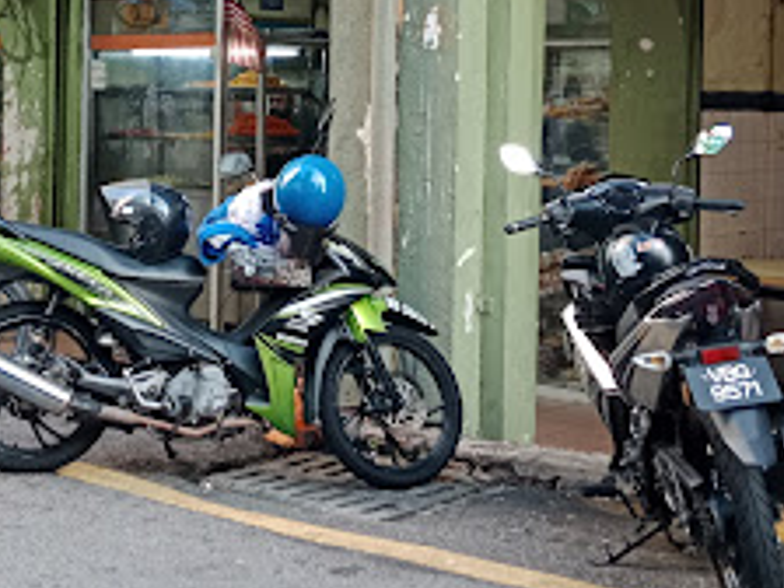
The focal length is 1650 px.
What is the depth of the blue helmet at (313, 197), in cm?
671.1
